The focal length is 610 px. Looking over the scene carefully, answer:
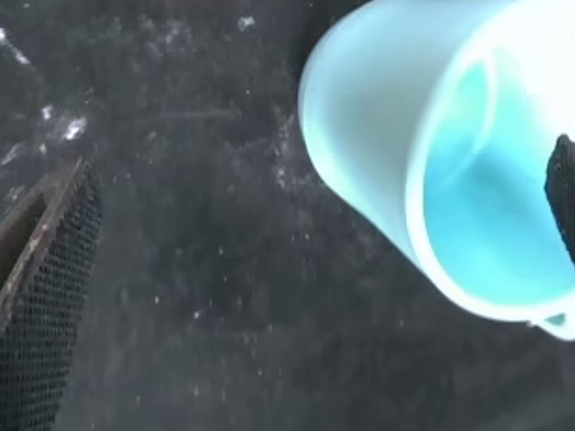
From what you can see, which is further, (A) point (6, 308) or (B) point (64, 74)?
(B) point (64, 74)

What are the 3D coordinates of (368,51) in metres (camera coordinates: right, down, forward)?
(0.022, -0.045, 0.164)

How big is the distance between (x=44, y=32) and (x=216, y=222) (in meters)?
0.086

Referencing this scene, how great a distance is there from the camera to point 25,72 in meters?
0.182

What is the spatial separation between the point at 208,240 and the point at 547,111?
12.1cm

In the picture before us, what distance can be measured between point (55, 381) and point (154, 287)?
124 mm

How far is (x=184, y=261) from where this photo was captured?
22.3cm

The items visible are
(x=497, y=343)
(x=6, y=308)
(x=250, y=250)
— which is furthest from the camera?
(x=497, y=343)

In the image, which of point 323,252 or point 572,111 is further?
point 323,252

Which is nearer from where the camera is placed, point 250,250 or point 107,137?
point 107,137

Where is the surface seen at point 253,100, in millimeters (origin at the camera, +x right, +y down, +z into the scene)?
(-12, -40, 209)

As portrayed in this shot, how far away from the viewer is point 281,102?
0.700 ft

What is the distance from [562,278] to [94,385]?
0.547 feet

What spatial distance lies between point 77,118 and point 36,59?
0.022 meters

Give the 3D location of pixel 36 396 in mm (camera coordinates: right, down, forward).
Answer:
(-38, 27, 92)

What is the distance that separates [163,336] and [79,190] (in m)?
0.131

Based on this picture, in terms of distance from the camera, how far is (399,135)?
0.135m

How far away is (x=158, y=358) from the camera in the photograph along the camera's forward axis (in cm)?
23.4

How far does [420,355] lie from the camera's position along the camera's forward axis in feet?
0.910

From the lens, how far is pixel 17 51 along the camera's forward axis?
7.07 inches

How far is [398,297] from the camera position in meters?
0.262

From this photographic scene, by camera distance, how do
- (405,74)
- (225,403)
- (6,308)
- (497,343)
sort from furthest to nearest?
(497,343) → (225,403) → (405,74) → (6,308)

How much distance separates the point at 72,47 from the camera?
184mm
